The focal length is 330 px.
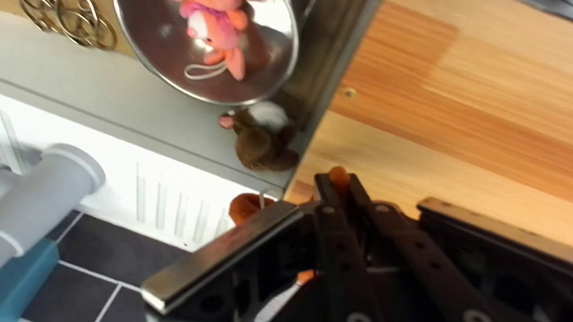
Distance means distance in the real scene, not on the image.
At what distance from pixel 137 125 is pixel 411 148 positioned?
0.200 meters

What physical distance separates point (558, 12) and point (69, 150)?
0.309 meters

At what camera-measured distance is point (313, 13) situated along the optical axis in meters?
0.233

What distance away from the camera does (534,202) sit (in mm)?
184

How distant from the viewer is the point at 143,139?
0.815 feet

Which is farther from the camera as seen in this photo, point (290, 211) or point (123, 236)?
point (123, 236)

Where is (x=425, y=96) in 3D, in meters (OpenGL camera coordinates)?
(0.068, 0.032, -0.160)

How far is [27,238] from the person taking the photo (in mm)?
223

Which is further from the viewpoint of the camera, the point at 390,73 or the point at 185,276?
the point at 390,73

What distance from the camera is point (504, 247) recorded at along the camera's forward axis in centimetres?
10.0

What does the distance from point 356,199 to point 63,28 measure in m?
0.305

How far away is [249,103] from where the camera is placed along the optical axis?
0.242m

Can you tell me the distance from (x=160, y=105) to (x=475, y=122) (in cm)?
23.0

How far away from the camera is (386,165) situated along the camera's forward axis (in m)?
0.193

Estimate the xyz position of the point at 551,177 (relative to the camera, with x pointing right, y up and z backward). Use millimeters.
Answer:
(139, -9, -172)

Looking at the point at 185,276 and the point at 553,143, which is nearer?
the point at 185,276

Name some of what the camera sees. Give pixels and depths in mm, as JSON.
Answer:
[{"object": "steel pot", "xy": [154, 31], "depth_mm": 238}, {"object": "pink plush toy", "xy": [222, 36], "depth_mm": 225}, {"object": "brown plush toy", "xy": [260, 145], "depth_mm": 219}]

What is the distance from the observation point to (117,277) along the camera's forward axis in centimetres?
28.7
